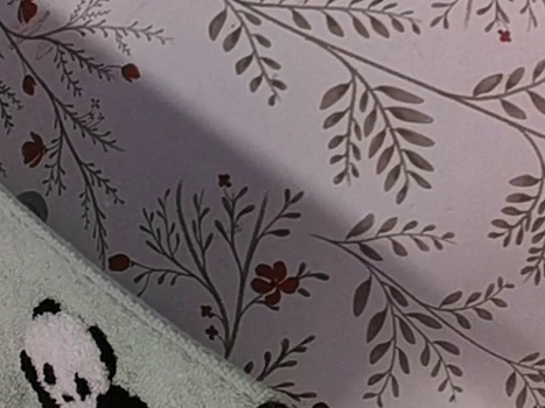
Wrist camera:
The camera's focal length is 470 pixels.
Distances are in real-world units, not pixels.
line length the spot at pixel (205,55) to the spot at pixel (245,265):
6.4 cm.
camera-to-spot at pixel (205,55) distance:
13.5 cm.
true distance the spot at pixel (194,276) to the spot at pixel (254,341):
2.7 cm.
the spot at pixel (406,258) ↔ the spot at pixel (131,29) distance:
11.1 cm.
